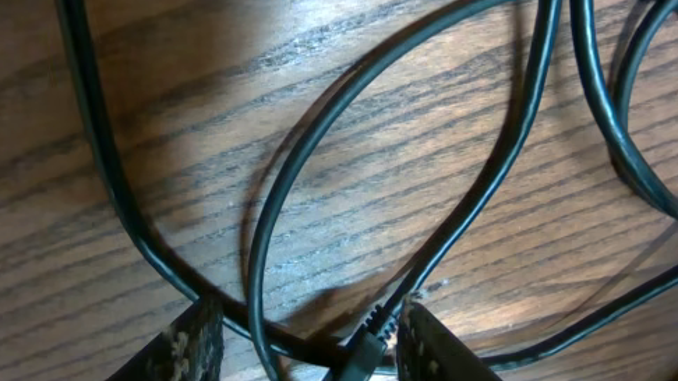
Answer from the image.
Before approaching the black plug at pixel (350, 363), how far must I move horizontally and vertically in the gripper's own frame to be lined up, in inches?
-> 0.4 inches to the right / 1.4 inches down
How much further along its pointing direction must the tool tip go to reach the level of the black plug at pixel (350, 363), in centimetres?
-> 1.9 centimetres
